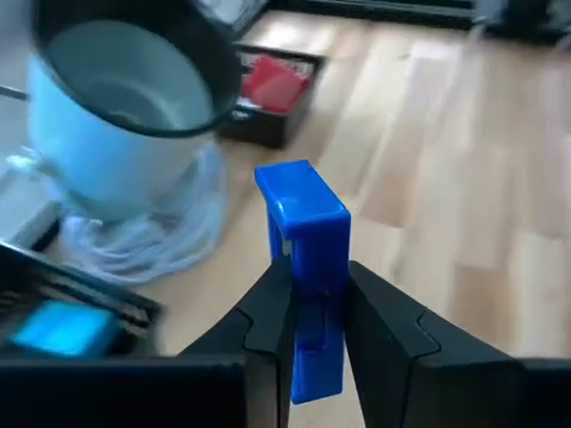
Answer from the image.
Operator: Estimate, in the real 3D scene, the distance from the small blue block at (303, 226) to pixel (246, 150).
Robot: 321 millimeters.
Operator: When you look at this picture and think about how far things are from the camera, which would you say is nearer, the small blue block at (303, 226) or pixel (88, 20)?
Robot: The small blue block at (303, 226).
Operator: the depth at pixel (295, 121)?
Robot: 391 millimeters.
